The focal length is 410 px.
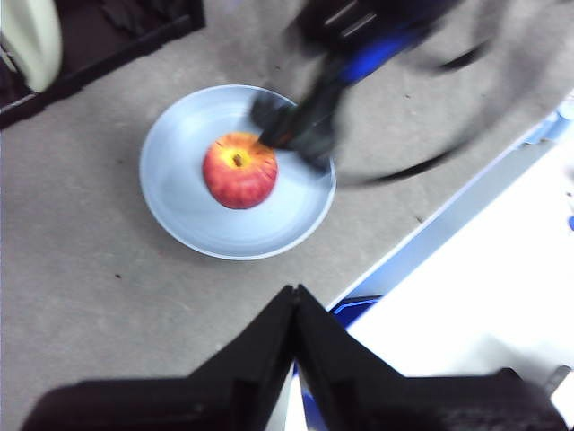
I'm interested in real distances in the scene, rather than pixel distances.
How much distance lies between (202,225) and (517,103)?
16.92 inches

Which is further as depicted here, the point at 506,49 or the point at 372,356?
the point at 506,49

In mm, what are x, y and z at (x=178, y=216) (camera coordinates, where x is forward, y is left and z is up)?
(412, 117, -1)

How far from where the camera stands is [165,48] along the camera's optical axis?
490mm

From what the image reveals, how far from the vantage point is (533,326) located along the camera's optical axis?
43.3cm

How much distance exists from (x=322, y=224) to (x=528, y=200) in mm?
250

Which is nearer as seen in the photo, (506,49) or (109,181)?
(109,181)

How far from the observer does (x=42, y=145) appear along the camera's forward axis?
0.428 meters

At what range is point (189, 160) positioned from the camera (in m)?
0.438

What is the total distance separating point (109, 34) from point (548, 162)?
0.549 meters

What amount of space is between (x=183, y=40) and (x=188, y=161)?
0.545ft

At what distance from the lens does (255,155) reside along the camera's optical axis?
0.409 m

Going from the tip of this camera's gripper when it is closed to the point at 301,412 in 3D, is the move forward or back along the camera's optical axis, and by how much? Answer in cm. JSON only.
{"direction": "forward", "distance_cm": 24.7}

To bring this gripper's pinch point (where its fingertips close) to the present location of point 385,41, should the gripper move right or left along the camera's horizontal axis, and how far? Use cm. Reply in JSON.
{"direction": "right", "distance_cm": 5.9}

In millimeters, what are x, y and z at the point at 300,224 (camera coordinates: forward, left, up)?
(425, -6, -8)

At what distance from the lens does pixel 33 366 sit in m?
0.359

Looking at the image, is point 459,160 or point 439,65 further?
point 439,65

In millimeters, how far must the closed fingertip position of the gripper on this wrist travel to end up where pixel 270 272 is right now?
295

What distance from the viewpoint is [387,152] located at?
0.481m

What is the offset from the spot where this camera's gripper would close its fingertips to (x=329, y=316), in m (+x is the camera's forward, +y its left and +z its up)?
(-0.018, -0.008, 0.004)

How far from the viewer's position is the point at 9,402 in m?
0.347

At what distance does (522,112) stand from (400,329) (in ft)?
1.080

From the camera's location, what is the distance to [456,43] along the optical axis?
1.810ft

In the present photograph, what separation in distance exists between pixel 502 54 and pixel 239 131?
1.242ft

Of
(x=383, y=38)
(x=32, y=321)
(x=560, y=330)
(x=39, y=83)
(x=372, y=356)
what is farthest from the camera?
(x=560, y=330)

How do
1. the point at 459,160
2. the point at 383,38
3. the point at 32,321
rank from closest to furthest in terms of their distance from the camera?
the point at 383,38 → the point at 32,321 → the point at 459,160

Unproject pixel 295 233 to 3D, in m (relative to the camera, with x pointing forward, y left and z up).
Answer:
(0.418, -0.002, -0.017)
